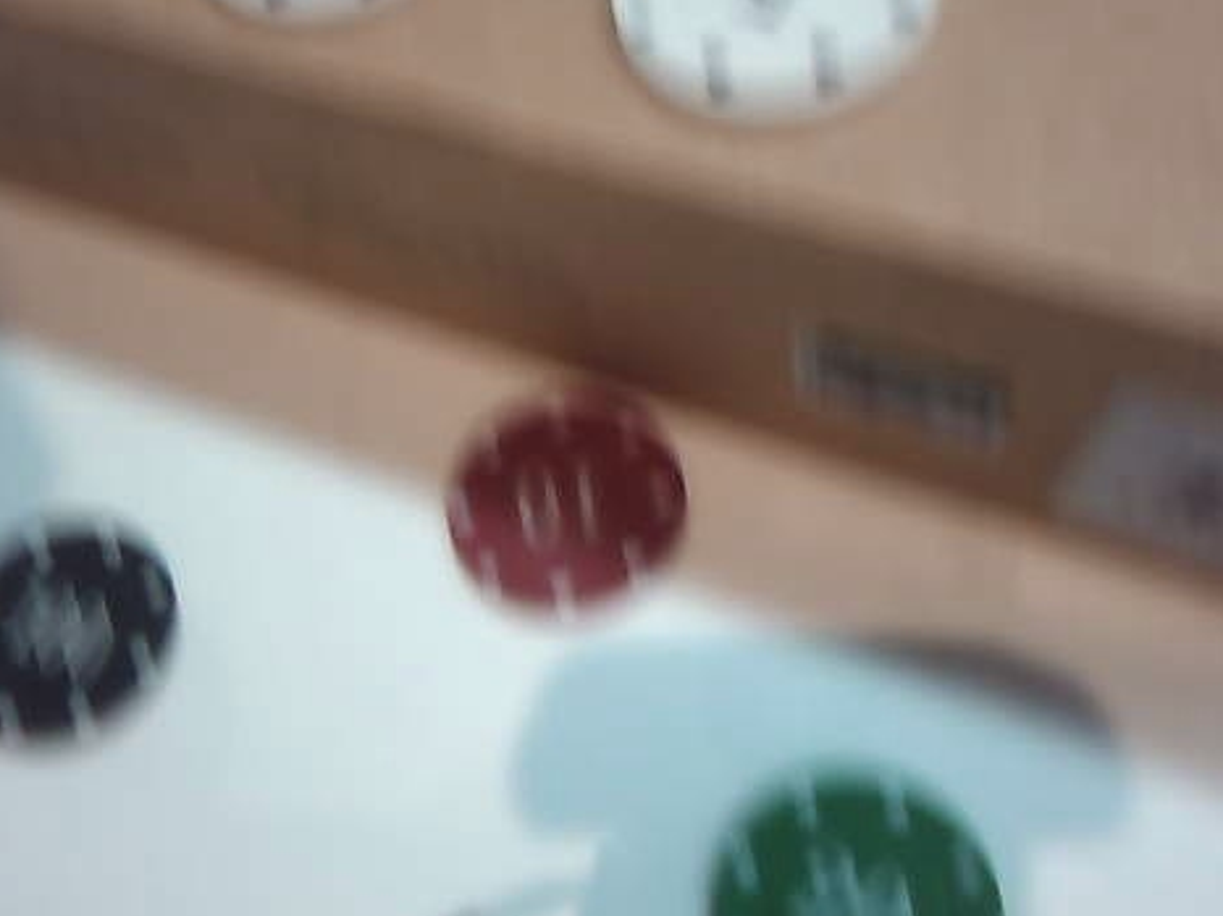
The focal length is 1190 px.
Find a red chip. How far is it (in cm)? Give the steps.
Position in the image: (568, 499)
Edges: (458, 556), (669, 450)
Apparent size = √((669 - 458)² + (556 - 450)²) = 236 px
Actual size ≈ 3.8 cm
Distance from the camera = focal length · actual size / apparent size = 1190 · 3.8 / 236 = 19.2 cm
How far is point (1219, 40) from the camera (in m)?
0.13
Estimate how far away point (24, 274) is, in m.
0.23
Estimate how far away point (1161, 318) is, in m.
0.12
